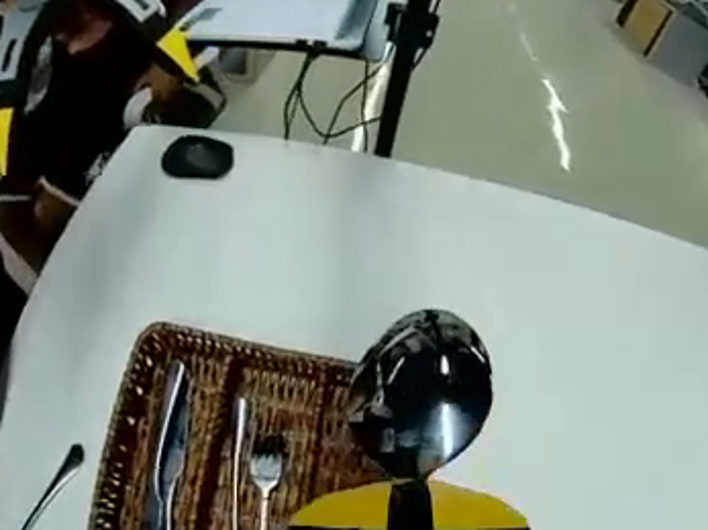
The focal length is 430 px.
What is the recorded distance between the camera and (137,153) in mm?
550

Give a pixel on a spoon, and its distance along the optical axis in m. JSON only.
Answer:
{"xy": [421, 392], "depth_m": 0.121}

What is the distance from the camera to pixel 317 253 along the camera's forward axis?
482mm

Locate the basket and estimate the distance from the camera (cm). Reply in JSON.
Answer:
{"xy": [109, 510], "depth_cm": 27.7}

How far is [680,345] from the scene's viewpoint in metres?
0.47

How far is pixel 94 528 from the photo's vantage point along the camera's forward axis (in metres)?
0.25

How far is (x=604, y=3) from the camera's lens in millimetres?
4827

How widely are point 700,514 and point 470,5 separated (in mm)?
4171

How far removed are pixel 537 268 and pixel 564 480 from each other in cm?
26.6

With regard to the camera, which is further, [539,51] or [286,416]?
[539,51]

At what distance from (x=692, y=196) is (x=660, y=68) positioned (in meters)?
2.48

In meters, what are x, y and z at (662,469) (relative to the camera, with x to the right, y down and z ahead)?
(0.350, 0.235, 0.359)

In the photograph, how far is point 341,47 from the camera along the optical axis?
0.49 m

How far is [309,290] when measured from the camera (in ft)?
1.49

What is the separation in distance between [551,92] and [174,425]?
3008mm

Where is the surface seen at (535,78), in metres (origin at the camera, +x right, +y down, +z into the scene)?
(1.247, -1.354, 2.659)

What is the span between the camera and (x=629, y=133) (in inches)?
96.98

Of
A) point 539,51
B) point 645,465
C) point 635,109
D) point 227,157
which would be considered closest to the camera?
point 645,465

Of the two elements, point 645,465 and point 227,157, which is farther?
point 227,157
